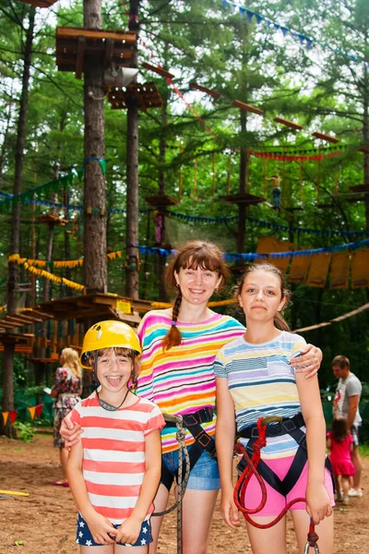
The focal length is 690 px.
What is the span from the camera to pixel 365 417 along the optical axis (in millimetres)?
19750

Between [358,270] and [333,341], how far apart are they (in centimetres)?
1166

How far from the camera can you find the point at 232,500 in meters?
2.65

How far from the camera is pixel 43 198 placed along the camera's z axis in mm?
27312

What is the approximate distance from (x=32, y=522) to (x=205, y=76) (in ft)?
49.9

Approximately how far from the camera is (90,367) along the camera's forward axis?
2957 millimetres

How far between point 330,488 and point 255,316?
72 centimetres

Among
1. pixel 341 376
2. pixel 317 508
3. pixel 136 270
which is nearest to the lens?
pixel 317 508

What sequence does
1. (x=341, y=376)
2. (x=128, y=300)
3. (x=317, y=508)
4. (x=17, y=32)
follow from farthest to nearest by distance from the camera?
(x=17, y=32) → (x=128, y=300) → (x=341, y=376) → (x=317, y=508)

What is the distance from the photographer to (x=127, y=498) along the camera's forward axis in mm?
2654

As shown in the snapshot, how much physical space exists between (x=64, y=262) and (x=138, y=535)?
18734 millimetres

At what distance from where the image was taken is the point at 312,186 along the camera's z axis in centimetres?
3042

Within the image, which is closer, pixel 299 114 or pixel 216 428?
pixel 216 428

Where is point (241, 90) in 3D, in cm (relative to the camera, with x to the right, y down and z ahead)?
(152, -497, 1844)

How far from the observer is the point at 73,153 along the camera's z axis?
23750 millimetres

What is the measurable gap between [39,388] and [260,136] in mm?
10713

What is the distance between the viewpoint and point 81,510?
264 cm

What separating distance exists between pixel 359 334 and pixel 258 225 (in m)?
5.94

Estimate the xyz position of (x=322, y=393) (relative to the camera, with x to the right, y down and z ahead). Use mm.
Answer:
(4120, 3486, 20609)

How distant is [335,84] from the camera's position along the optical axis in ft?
65.3

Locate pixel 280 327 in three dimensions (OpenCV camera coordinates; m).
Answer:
(0.42, 0.22, 2.97)

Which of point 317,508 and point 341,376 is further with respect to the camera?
point 341,376

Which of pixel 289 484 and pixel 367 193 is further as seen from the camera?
pixel 367 193
